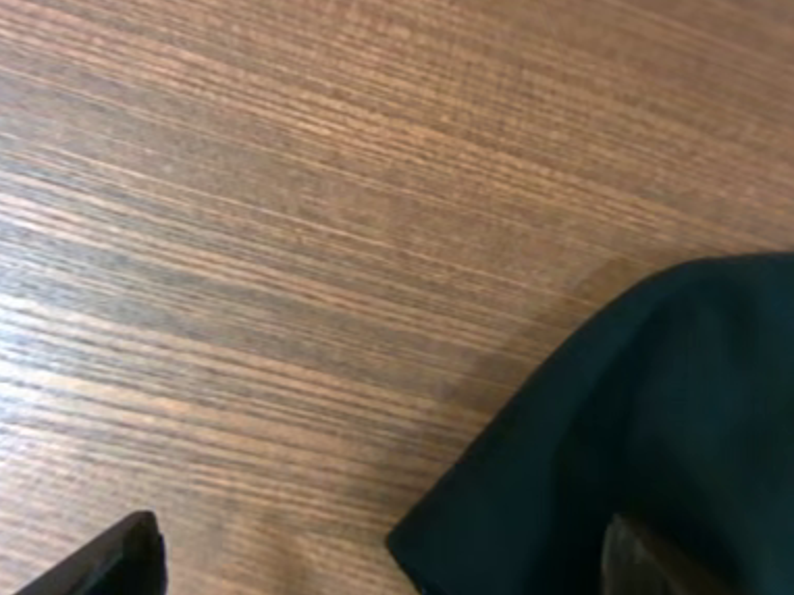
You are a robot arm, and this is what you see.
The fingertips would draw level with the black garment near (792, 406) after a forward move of 7.0 cm.
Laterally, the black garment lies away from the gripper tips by 10.2 cm to the right.
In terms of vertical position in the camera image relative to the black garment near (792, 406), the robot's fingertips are further down.
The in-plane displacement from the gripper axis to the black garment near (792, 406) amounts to 10.2 cm to the right and 2.4 cm down.
